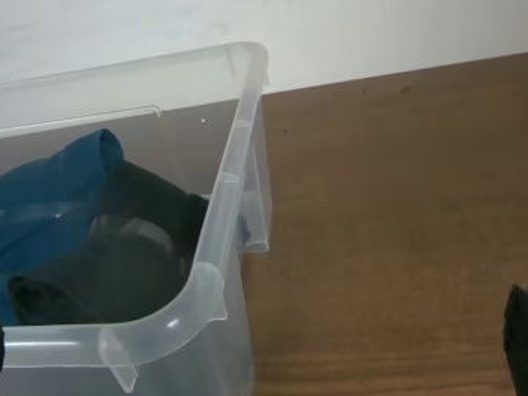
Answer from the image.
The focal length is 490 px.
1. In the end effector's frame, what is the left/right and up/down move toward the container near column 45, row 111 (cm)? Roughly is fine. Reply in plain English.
To center the container near column 45, row 111 on the tool axis, the gripper moves 17 cm to the left and 8 cm down.
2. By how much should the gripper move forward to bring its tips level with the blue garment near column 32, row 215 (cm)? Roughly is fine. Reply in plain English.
21 cm.
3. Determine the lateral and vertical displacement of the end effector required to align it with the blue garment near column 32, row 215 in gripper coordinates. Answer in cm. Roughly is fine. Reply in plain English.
It's 14 cm to the left and 11 cm down.
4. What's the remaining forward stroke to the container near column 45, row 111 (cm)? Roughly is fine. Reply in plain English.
Something like 33 cm.
